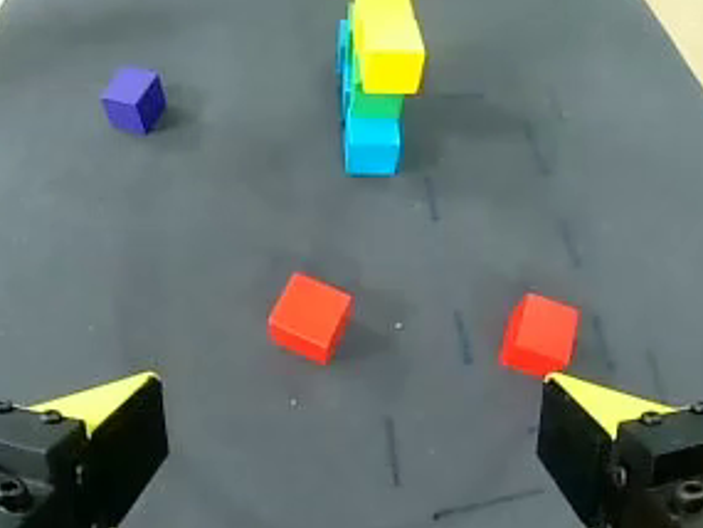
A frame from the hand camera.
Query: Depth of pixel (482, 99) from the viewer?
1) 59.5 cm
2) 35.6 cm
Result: 2) 35.6 cm
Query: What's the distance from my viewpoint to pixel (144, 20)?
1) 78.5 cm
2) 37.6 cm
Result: 2) 37.6 cm
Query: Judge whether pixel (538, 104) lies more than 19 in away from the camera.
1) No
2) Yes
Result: 1) No
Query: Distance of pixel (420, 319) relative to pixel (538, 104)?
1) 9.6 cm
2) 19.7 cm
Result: 2) 19.7 cm
